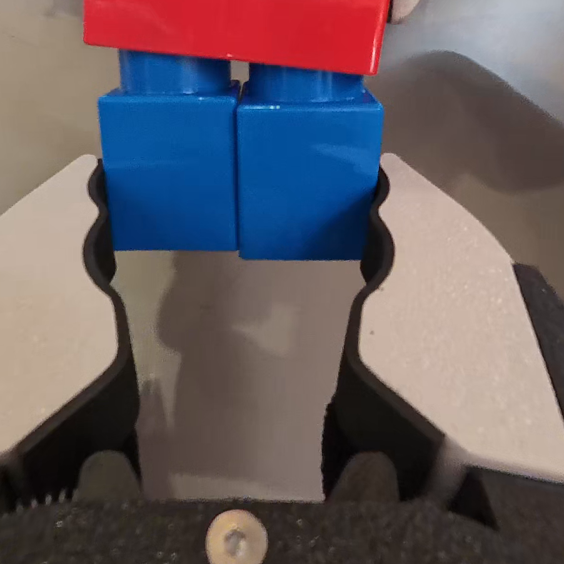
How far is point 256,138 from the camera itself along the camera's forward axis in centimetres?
10.5

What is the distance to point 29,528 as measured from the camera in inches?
2.10

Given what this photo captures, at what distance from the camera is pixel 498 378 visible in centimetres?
7.5

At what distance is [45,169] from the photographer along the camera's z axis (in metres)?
0.232

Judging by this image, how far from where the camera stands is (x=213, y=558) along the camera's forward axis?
5.4cm

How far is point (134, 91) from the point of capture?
0.337ft
